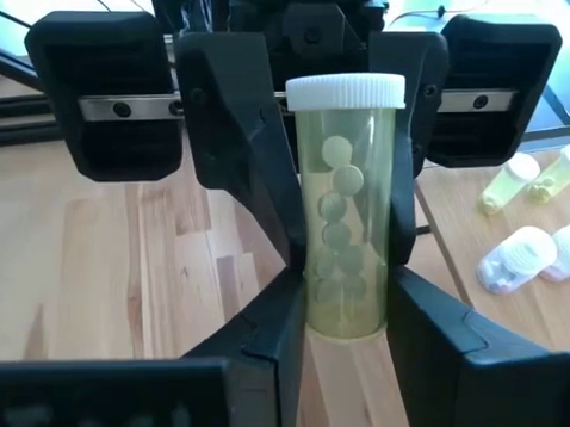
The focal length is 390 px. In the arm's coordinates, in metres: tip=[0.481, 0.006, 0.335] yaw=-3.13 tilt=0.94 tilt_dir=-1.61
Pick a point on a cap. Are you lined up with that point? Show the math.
Cap: at (366, 91)
Going straight down, the gripper lands at: (346, 277)
Error right in the image ≈ -0.001 m
Error up in the image ≈ 0.025 m
Image right, in the arm's axes = (cos(yaw), sin(yaw)) = (cos(-3.13), sin(-3.13)) = (-1.000, -0.012)
Image up, in the arm's axes = (-sin(yaw), cos(yaw)) = (0.012, -1.000)
Move = error right × image right + error up × image up = -0.001 × (-1.000, -0.012) + 0.025 × (0.012, -1.000) = (0.001, -0.025) m
New position = tip + move = (0.481, 0.006) + (0.001, -0.025) = (0.482, -0.019) m
Length of the move = √(0.001² + (-0.025)²) = 0.025 m
Lined up (within 0.02 m)? 0.025 ≥ 0.02, so no
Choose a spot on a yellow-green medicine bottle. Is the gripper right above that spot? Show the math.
Yellow-green medicine bottle: at (520, 171)
Going straight down, the gripper lands at: (346, 277)
Error right in the image ≈ 0.171 m
Error up in the image ≈ 0.155 m
Image right, in the arm's axes = (cos(yaw), sin(yaw)) = (cos(-3.13), sin(-3.13)) = (-1.000, -0.012)
Image up, in the arm's axes = (-sin(yaw), cos(yaw)) = (0.012, -1.000)
Move = error right × image right + error up × image up = 0.171 × (-1.000, -0.012) + 0.155 × (0.012, -1.000) = (-0.169, -0.157) m
New position = tip + move = (0.481, 0.006) + (-0.169, -0.157) = (0.312, -0.151) m
Length of the move = √((-0.169)² + (-0.157)²) = 0.231 m
Lined up (within 0.02 m)? 0.231 ≥ 0.02, so no
